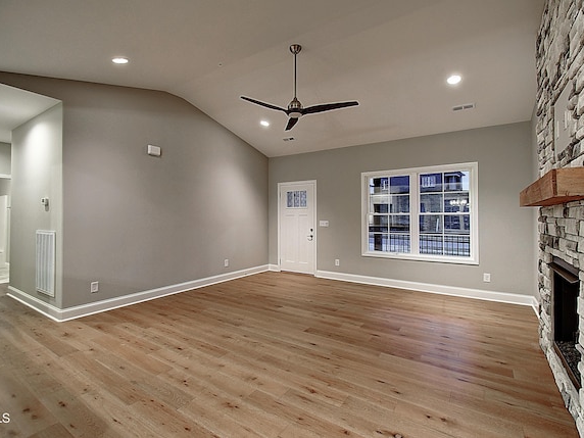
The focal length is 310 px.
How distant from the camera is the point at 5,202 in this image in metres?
7.61

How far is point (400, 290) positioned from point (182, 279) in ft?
12.9

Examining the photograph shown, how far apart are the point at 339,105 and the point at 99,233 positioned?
3.70 meters

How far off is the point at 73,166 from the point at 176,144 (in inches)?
66.0

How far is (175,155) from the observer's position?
5.27 m

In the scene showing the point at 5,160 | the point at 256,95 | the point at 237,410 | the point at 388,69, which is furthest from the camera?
the point at 5,160

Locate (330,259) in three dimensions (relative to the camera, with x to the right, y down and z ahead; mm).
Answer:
(811, 875, 6560)

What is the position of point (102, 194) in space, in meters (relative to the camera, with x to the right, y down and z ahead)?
(-2.73, -0.35, 4.31)

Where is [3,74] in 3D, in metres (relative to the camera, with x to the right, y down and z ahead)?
(-3.38, -1.70, 3.46)

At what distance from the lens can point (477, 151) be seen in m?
5.07

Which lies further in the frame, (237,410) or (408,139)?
(408,139)

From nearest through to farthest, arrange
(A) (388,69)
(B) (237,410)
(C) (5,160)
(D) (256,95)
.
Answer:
(B) (237,410), (A) (388,69), (D) (256,95), (C) (5,160)

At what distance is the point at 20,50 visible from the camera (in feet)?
10.1

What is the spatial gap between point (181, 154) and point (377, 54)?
11.6 ft

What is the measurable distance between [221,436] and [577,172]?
2.51m

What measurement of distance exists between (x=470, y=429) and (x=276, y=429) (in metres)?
1.23

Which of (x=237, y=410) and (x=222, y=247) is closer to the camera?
(x=237, y=410)

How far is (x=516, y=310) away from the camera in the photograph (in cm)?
441

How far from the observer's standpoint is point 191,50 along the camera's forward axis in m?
3.56

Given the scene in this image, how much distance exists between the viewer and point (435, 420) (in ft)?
6.76

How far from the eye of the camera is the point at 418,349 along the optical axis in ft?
10.3

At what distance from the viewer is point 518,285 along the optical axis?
478 centimetres

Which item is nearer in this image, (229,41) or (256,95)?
(229,41)
